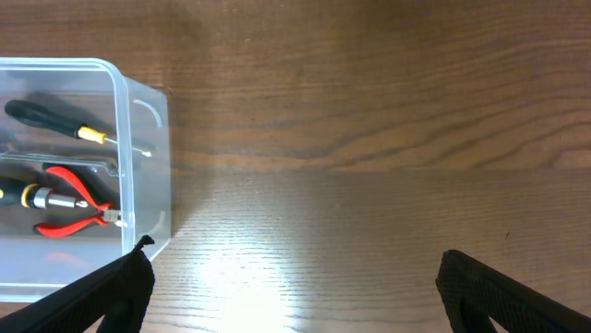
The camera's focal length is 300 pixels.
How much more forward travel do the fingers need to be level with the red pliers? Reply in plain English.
The approach depth from the fingertips to the red pliers is about 191 mm.
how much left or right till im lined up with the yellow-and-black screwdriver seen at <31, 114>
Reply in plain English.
To be in line with the yellow-and-black screwdriver seen at <31, 114>, the fingertips should slide 277 mm left.
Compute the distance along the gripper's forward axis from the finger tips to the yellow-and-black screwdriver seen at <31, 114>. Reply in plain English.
The gripper's remaining advance to be level with the yellow-and-black screwdriver seen at <31, 114> is 233 mm.
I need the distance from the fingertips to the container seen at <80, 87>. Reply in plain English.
The container sits 335 mm from the gripper's fingertips.
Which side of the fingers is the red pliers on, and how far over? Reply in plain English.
The off-center distance of the red pliers from the gripper centerline is 198 mm left.
